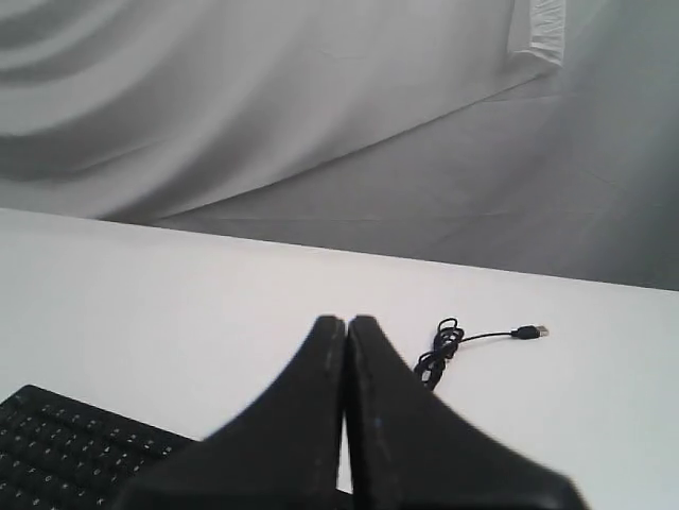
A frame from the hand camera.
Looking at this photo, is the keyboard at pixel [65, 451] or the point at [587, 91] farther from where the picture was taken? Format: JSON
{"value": "point at [587, 91]"}
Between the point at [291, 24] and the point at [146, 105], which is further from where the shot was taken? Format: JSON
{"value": "point at [146, 105]"}
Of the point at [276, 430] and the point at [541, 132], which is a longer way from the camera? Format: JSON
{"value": "point at [541, 132]"}
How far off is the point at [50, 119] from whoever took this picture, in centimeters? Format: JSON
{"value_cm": 109.2}
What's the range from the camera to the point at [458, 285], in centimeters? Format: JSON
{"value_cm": 64.5}
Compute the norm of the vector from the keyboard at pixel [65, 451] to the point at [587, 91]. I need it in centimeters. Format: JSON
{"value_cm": 85.2}
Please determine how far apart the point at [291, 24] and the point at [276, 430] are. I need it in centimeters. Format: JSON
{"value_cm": 90.9}
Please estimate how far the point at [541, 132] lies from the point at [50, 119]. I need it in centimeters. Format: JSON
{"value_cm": 96.5}
